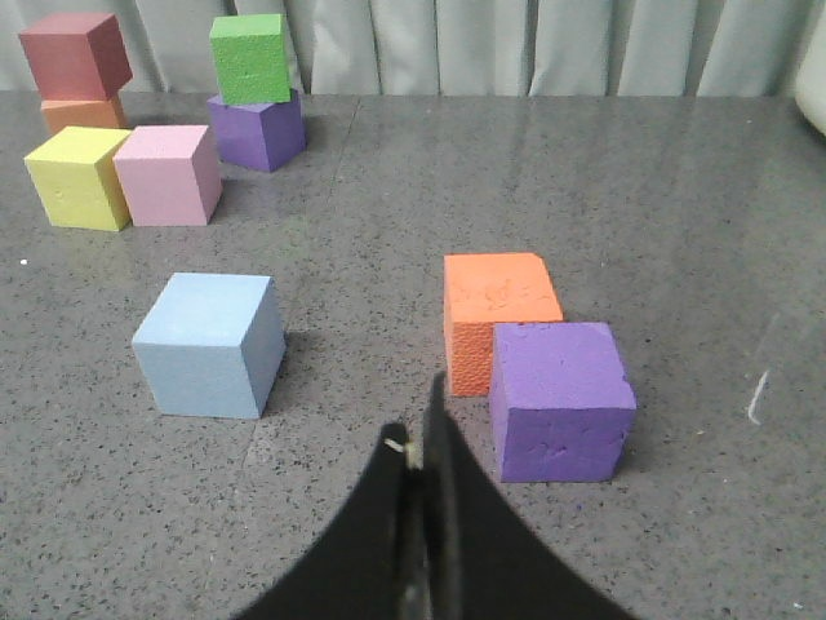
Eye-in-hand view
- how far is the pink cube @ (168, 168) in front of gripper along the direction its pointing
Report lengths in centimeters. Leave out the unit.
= 39.6
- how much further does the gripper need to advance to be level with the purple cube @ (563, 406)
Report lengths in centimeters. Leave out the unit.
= 16.0
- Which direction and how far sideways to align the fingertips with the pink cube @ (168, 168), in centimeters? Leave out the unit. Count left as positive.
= 19.1
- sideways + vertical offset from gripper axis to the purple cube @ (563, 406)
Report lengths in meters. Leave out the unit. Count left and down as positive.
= (-0.067, 0.080)
